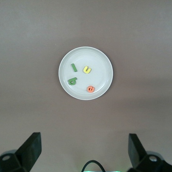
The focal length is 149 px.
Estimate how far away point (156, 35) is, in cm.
54.0
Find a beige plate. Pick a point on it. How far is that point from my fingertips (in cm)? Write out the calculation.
Where the fingertips would meet: pixel (86, 136), depth ≈ 16.4 cm
Beige plate: pixel (99, 63), depth ≈ 55.5 cm
Ahead = object depth - fingertip depth = 55.5 - 16.4 = 39.1 cm
Right of the fingertips ≈ 2.2 cm
Down from the fingertips ≈ -13.1 cm
Straight-line distance = √(ahead² + right² + down²) = √(39.1² + 2.2² + (-13.1)²) = 41.3 cm
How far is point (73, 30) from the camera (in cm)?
53.4
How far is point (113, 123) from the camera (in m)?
0.616
